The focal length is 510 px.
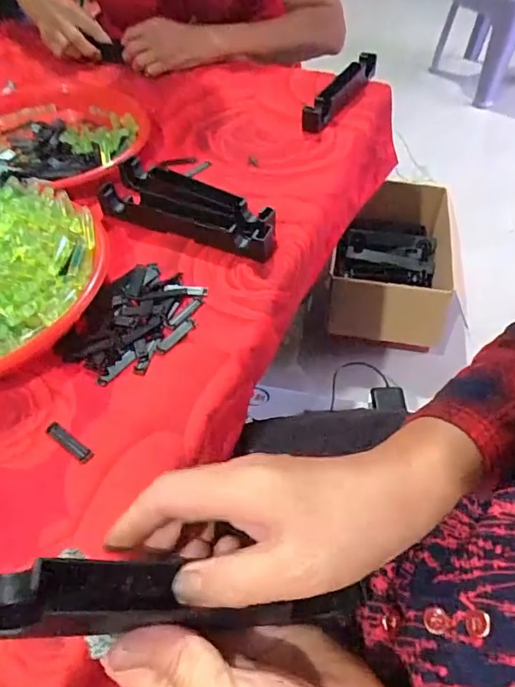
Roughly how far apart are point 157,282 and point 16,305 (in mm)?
126

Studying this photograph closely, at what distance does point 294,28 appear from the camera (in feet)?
2.621

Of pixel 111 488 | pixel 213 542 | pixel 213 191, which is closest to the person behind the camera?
pixel 213 542

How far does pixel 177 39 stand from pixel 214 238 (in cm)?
41.2

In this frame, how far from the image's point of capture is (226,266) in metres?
0.503

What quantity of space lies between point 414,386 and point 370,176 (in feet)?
1.550

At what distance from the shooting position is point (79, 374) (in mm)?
422

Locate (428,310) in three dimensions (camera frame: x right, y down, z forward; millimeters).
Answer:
(324, -62, 965)

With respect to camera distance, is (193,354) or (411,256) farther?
(411,256)

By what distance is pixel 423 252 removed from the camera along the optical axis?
1.168 meters

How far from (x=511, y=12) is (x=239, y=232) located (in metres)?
2.514

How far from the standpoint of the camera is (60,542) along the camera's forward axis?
0.338 metres

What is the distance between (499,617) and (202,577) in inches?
5.53

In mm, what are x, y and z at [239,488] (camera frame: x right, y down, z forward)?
(-8, 65, 227)

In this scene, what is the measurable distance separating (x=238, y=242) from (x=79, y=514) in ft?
0.956

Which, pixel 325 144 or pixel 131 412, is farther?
pixel 325 144

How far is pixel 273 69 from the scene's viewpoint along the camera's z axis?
2.464 feet

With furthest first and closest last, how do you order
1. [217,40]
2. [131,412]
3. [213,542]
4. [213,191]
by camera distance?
[217,40] → [213,191] → [131,412] → [213,542]

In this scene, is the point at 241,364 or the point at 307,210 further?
the point at 307,210

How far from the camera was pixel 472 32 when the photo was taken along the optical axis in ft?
7.590

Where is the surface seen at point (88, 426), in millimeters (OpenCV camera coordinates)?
(-130, 63, 389)

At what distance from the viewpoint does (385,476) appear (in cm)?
23.2

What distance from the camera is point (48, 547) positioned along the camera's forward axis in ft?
1.103
